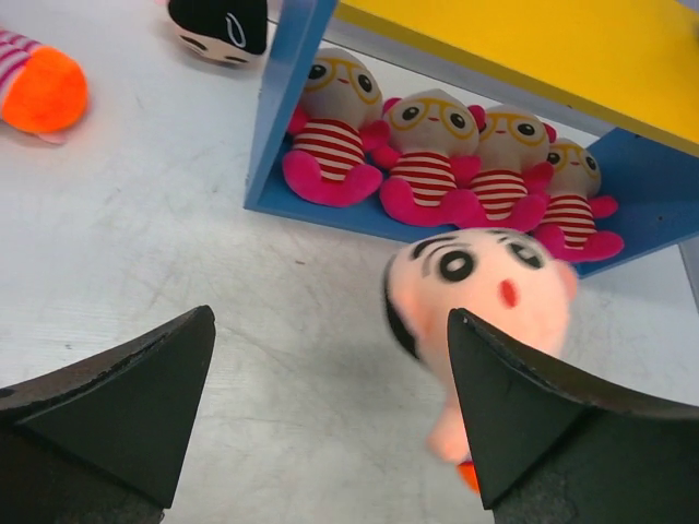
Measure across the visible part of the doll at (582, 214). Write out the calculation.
Real size ≈ 15.6 cm
Endpoints: (574, 263), (593, 157)
Apparent size = √((593 - 574)² + (263 - 157)²) = 108 px
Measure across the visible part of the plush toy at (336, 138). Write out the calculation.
Real size ≈ 17.5 cm
Endpoints: (326, 204), (351, 55)
Apparent size = √((351 - 326)² + (204 - 55)²) = 151 px
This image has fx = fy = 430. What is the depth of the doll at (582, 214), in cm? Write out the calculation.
Depth = focal length · real size / apparent size = 430 · 15.6 / 108 = 62.1 cm
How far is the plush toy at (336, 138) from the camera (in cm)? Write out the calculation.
Depth = focal length · real size / apparent size = 430 · 17.5 / 151 = 49.8 cm
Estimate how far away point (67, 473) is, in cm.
7.2
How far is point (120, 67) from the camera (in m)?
0.484
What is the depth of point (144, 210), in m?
0.438
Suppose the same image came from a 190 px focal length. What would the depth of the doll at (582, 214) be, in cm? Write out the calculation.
Depth = focal length · real size / apparent size = 190 · 15.6 / 108 = 27.4 cm
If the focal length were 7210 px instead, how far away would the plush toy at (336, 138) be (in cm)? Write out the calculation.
Depth = focal length · real size / apparent size = 7210 · 17.5 / 151 = 835.6 cm
